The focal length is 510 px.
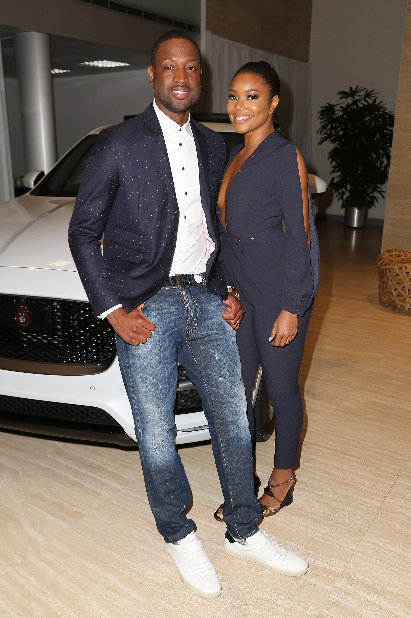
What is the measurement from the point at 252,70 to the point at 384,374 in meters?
2.06

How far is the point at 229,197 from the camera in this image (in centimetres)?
154

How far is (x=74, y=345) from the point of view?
1.76 meters

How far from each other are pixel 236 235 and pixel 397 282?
299cm

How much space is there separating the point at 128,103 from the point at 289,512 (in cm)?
723

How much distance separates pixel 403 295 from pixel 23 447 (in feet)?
10.3

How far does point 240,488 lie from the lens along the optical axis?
1.52 m

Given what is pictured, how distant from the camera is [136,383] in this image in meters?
1.39

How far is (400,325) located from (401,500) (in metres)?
2.21

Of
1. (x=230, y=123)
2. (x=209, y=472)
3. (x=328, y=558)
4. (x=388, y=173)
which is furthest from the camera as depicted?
(x=388, y=173)

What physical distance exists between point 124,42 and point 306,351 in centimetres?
458

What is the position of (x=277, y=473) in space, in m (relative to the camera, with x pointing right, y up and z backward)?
(0.25, -0.57, -1.77)

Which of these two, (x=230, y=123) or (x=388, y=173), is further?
(x=388, y=173)

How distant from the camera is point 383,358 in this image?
3223 mm

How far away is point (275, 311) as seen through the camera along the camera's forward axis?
1.56 metres

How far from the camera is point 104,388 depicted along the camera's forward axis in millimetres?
1714

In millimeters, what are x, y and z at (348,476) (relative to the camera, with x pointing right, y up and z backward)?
(565, -660, -2023)

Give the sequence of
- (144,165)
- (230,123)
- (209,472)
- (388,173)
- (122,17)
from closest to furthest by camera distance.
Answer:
(144,165)
(209,472)
(230,123)
(122,17)
(388,173)

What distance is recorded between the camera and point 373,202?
28.3 feet

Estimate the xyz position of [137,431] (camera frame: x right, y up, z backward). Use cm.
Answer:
(-19, -34, -143)

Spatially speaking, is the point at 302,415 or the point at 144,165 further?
the point at 302,415

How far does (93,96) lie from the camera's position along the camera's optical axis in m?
8.27

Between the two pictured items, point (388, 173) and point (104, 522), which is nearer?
point (104, 522)
